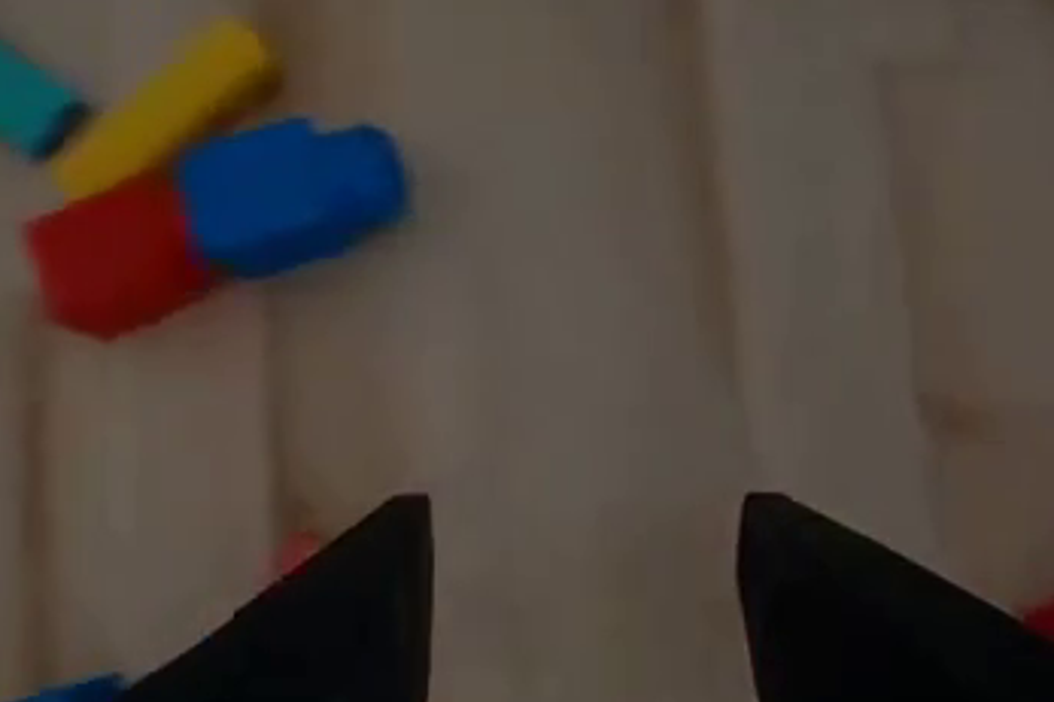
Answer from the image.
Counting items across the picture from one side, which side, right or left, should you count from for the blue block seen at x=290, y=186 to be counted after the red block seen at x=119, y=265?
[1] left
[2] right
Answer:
1
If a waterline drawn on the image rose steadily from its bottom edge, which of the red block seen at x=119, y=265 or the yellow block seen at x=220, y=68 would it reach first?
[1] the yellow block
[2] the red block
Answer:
2
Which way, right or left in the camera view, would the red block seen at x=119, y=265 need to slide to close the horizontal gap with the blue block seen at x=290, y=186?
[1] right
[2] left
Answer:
1
